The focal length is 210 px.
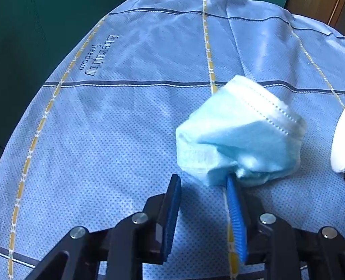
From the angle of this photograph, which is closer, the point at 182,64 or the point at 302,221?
the point at 302,221

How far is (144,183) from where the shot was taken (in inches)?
5.19

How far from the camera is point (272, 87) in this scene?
7.06 inches

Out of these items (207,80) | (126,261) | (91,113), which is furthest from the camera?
(207,80)

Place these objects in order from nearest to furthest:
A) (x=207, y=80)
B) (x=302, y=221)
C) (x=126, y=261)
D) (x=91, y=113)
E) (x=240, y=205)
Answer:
(x=126, y=261) < (x=240, y=205) < (x=302, y=221) < (x=91, y=113) < (x=207, y=80)

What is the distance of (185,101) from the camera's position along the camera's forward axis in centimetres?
17.3

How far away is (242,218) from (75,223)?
10.3cm

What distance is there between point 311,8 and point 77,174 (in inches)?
58.95

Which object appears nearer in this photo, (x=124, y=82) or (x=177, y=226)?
(x=177, y=226)

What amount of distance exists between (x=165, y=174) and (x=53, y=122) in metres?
0.11

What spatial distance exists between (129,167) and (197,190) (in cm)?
4.8

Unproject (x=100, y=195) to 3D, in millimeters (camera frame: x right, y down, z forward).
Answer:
(-49, 37, 127)

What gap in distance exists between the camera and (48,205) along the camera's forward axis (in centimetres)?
12.2

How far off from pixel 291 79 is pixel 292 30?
0.14 metres

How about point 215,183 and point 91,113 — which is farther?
point 91,113

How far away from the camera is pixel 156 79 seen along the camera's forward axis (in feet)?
0.62

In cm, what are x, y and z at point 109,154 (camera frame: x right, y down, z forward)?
(-4.6, 1.1, 14.5)

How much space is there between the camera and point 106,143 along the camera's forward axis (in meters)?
0.15

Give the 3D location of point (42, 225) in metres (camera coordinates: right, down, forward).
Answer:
(-0.092, 0.059, 0.113)

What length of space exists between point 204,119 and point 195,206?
0.05m

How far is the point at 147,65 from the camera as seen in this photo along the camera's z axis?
7.90 inches

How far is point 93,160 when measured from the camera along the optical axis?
142 millimetres

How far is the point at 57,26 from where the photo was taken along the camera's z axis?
60.4cm
